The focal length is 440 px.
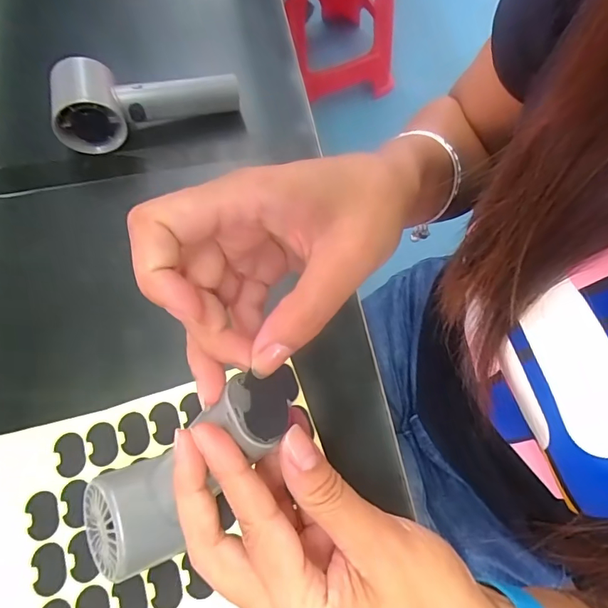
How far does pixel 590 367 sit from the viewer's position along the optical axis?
0.203 meters

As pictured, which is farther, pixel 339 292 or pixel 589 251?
pixel 589 251

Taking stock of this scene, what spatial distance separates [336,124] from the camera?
58.87 inches

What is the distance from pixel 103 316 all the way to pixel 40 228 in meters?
0.099

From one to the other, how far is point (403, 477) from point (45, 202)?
0.362 metres

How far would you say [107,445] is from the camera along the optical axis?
12.11 inches

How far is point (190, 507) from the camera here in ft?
0.578

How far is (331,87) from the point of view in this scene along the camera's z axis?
1283 mm

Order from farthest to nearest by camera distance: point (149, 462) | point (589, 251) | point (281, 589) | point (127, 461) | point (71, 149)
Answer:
1. point (71, 149)
2. point (127, 461)
3. point (149, 462)
4. point (589, 251)
5. point (281, 589)

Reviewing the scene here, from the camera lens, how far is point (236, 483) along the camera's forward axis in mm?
163

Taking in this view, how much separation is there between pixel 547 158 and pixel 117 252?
312mm

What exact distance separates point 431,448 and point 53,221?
0.382 meters

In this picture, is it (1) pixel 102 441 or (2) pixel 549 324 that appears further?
(1) pixel 102 441

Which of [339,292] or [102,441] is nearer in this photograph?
[339,292]

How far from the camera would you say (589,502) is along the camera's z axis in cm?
19.8

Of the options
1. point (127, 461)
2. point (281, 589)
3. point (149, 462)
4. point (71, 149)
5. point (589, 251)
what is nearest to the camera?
point (281, 589)

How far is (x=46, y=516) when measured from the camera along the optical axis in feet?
0.950

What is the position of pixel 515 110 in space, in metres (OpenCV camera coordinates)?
(0.131, -0.119, 0.275)

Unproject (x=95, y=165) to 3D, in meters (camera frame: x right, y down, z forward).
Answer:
(-0.185, -0.123, 0.395)

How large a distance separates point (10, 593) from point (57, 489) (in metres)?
0.061

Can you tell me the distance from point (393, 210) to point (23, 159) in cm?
36.8

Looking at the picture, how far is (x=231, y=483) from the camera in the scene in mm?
163

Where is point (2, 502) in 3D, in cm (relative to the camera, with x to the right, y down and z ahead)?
(-19.7, 13.0, 29.1)
